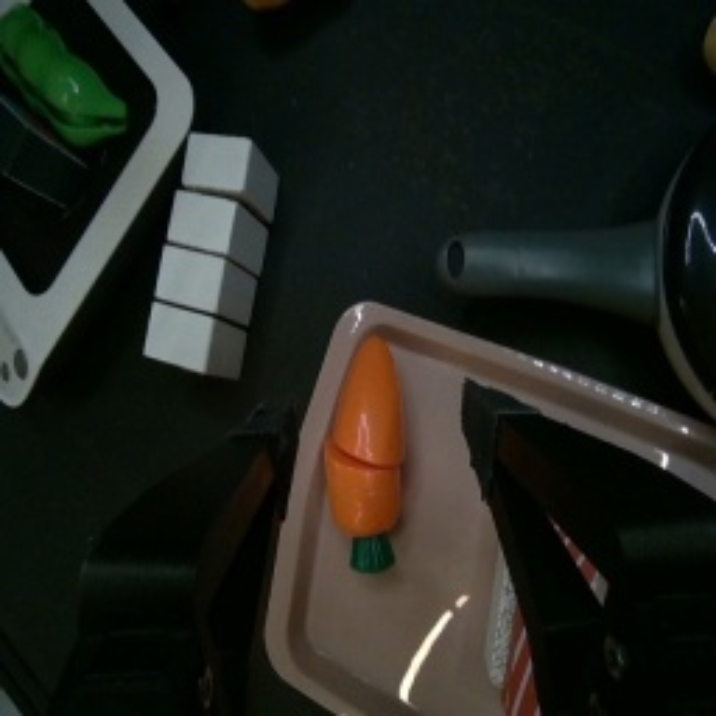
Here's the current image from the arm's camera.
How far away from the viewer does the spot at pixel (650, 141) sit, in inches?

roughly 7.8 in

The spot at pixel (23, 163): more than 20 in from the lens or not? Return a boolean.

false

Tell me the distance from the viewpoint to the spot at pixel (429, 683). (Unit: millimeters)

roughly 207 mm

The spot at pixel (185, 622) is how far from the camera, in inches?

roughly 2.8 in

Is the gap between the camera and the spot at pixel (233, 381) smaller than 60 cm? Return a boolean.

true

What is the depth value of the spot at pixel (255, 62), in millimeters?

roughly 255 mm

